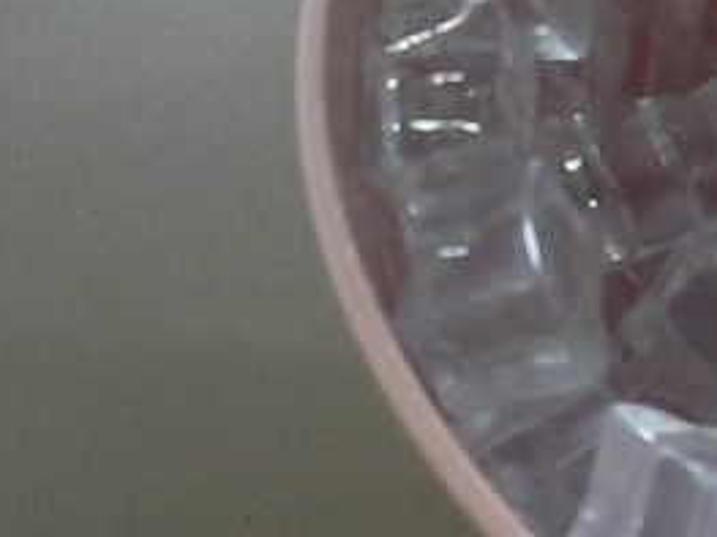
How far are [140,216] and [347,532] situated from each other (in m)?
0.085

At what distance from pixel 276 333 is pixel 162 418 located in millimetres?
27

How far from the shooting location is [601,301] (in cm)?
20.9

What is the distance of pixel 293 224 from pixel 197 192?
0.023 meters

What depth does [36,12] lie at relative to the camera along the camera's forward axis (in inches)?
12.03

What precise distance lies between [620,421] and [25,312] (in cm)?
14.7

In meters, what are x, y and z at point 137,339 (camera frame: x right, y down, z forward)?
(-0.043, 0.014, 0.254)

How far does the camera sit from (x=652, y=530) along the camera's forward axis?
142 mm

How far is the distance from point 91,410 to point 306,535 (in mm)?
51

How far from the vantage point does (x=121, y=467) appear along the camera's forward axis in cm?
23.9

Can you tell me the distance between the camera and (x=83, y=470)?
0.790 feet

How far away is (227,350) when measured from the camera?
0.249 meters

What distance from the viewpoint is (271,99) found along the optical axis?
0.921 ft

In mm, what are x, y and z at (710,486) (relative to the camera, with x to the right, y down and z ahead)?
(40, 25, 142)

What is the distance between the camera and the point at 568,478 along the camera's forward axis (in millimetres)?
166

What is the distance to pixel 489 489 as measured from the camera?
0.129 meters

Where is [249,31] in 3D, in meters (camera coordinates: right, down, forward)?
(-0.025, -0.054, 0.292)
